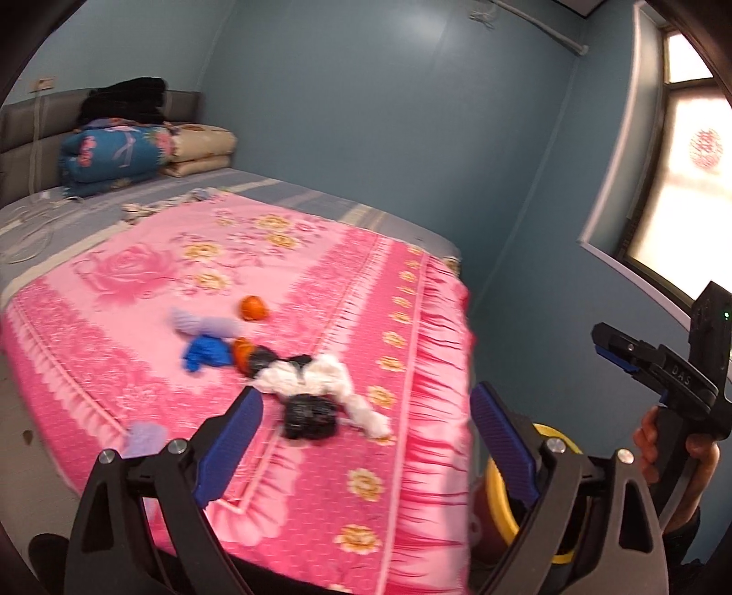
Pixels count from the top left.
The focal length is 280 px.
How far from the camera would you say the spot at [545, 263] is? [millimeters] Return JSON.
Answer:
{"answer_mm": 1075}
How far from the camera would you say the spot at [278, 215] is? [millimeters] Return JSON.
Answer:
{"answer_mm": 1029}
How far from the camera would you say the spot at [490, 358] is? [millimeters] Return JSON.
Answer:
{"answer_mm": 1313}
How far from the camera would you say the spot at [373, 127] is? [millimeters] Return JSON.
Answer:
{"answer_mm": 1530}
